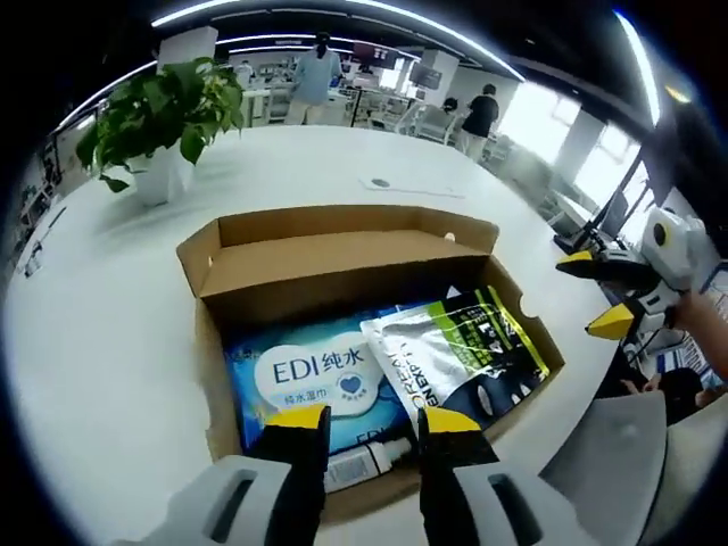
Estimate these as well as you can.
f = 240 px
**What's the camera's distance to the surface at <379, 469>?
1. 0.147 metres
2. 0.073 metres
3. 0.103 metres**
1

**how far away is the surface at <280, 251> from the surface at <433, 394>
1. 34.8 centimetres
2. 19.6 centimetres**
2

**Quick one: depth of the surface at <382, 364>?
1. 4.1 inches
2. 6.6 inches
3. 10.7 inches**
2

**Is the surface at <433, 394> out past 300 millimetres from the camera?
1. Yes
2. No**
2

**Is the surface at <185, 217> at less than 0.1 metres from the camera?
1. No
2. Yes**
1

